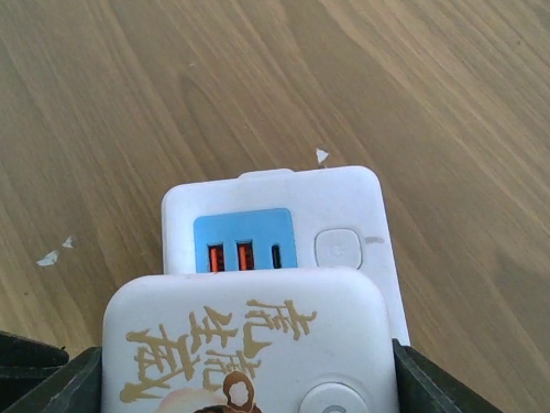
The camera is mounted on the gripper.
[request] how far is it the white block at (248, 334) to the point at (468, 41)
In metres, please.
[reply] The distance is about 0.190 m.
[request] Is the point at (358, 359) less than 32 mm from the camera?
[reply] no
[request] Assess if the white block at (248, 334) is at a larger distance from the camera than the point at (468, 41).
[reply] no
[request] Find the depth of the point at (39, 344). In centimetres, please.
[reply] I'd estimate 9.5 cm.
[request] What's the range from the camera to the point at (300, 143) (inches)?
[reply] The point at (300, 143) sits about 7.5 in away.
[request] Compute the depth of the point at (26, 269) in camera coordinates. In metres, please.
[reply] 0.173 m.
